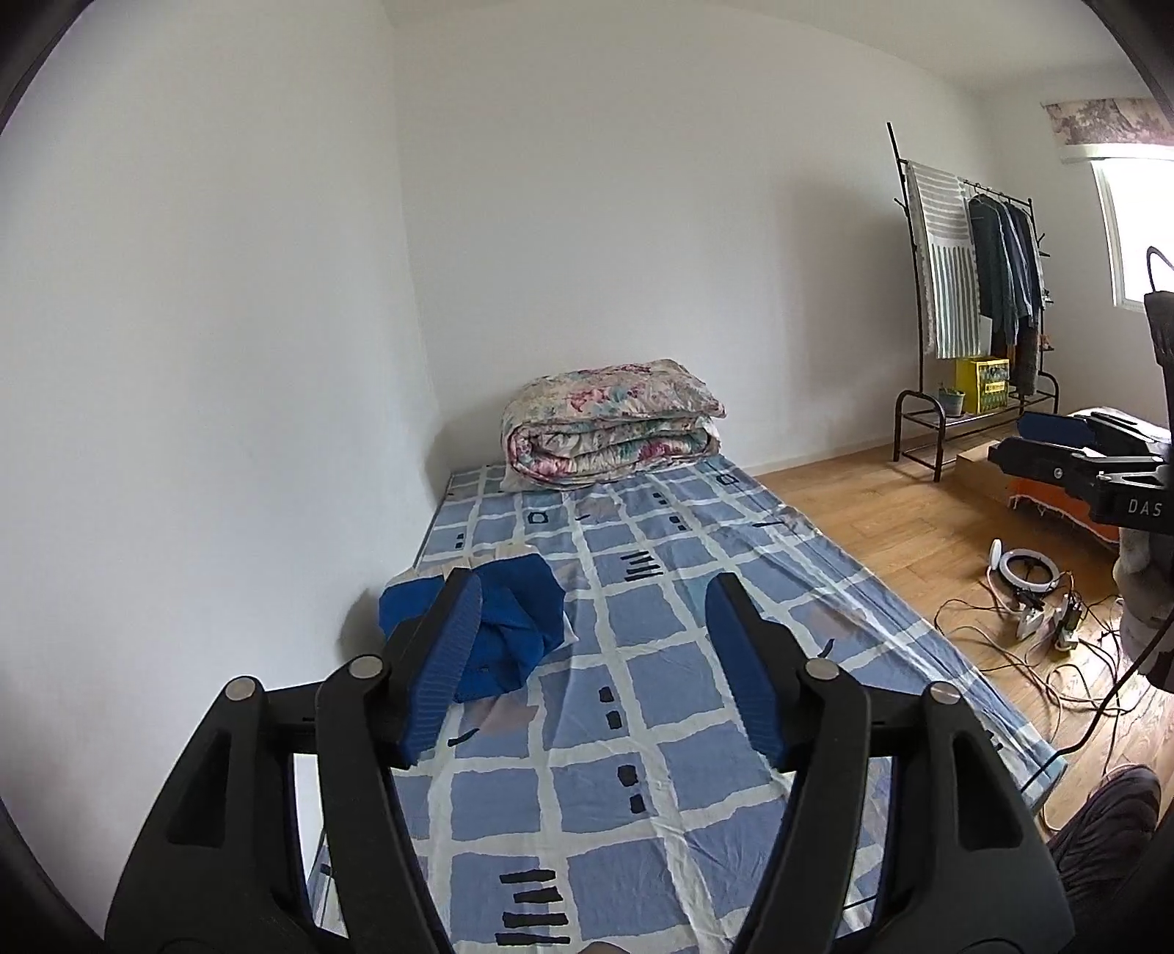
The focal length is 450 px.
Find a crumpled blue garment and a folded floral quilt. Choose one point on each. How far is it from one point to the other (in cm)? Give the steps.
Crumpled blue garment: pixel (514, 632), depth ≈ 71.4 cm
Folded floral quilt: pixel (610, 426), depth ≈ 147.1 cm
Gap across the image ≈ 44.7 cm
Depth gap = 147.1 - 71.4 = 75.7 cm
Straight-line distance = √(gap across the image² + depth gap²) = √(44.7² + 75.7²) = 87.9 cm
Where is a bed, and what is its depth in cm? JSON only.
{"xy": [661, 734], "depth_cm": 57.9}
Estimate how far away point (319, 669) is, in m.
0.569
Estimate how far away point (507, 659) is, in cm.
69.4
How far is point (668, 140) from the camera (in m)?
1.610
